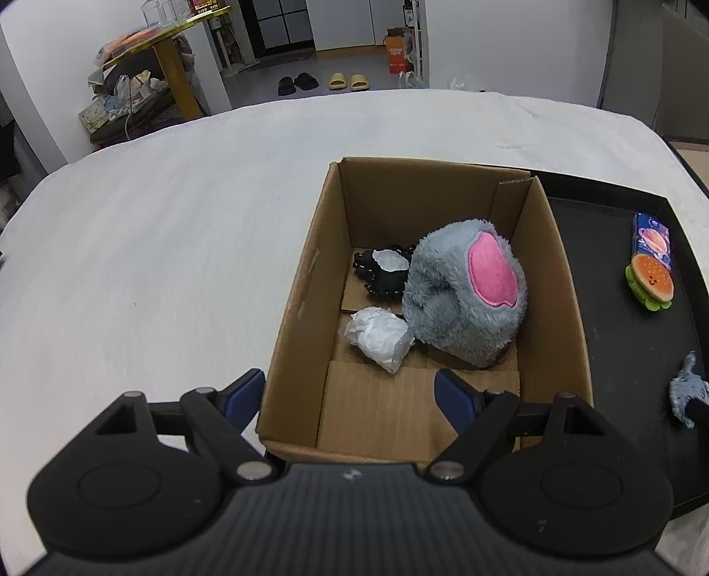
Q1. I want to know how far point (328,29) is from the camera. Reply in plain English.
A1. The range from the camera to point (328,29) is 70.5 inches.

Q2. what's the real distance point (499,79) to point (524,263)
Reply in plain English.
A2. A straight line from point (499,79) to point (524,263) would be 52.9 inches long.

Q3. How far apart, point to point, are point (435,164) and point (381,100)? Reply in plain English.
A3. The distance of point (435,164) from point (381,100) is about 14.7 inches.

